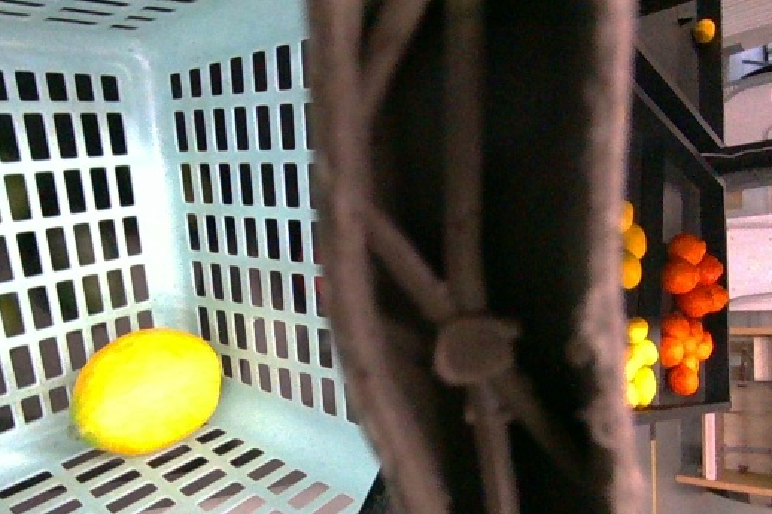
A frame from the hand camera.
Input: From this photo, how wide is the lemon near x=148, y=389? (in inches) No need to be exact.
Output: 3 in or so.
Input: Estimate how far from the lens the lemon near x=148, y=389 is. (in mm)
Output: About 299 mm from the camera.
